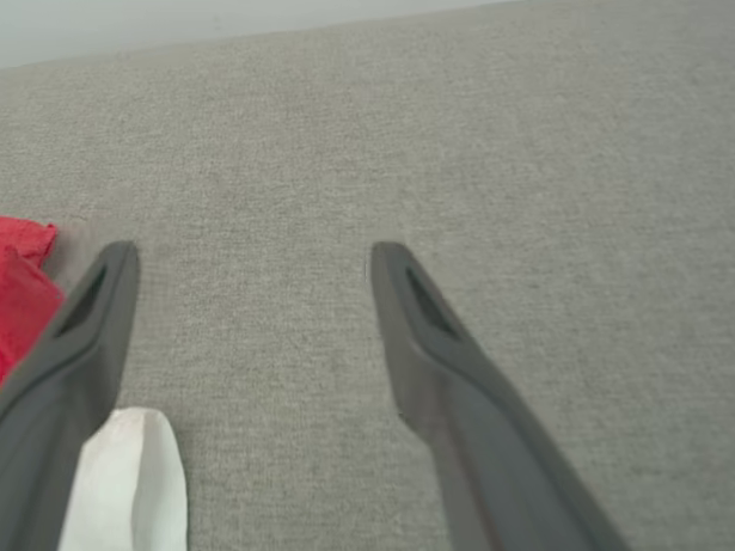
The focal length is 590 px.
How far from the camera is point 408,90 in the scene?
32.6 cm

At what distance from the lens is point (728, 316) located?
0.743ft

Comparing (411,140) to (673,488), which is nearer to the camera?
(673,488)

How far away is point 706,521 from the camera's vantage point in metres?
0.185

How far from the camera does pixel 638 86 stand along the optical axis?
0.320 m

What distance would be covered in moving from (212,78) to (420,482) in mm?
273

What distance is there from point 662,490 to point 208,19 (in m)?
0.532

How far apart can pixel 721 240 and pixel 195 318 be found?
20.5cm

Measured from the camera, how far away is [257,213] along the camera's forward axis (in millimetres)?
261

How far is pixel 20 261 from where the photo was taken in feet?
0.600

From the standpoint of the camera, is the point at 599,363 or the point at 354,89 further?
the point at 354,89

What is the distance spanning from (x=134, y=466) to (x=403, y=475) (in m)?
0.082

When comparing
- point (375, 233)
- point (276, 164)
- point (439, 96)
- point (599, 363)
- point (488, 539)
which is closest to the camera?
point (488, 539)

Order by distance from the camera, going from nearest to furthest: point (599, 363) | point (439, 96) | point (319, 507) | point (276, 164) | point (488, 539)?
point (488, 539), point (319, 507), point (599, 363), point (276, 164), point (439, 96)

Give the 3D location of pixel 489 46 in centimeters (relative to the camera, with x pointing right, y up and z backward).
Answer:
(7.3, 13.9, -36.1)

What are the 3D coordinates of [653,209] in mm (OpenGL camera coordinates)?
(114, 28, -260)

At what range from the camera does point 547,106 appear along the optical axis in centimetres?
30.8

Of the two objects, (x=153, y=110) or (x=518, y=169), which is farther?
(x=153, y=110)

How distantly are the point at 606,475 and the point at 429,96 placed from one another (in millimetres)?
204

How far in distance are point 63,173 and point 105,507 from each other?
7.62 inches

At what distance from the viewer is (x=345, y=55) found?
0.365 metres

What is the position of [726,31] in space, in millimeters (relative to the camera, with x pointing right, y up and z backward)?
(204, 141, -361)

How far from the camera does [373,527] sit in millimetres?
181
